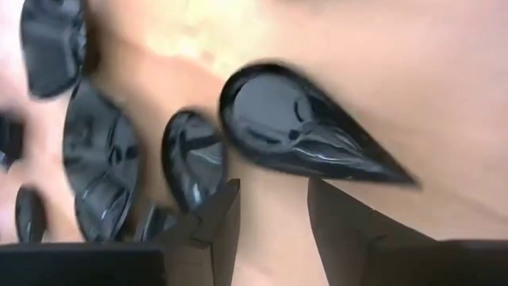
> Along the viewing direction, how far away is the teardrop-shaped dish at [305, 130], in mm? Reply in plain English.
Somewhere near 116 millimeters.
> to point at the teardrop-shaped dish at [305, 130] how must the gripper move in left right and up down
Measure in mm. Reply in plain English.
Just 14 millimeters right and 21 millimeters up.
